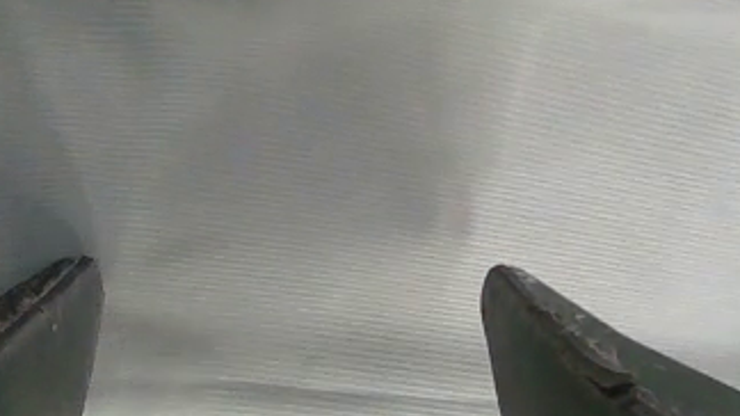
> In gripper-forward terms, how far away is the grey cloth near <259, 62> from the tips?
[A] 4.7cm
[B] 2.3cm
[B]
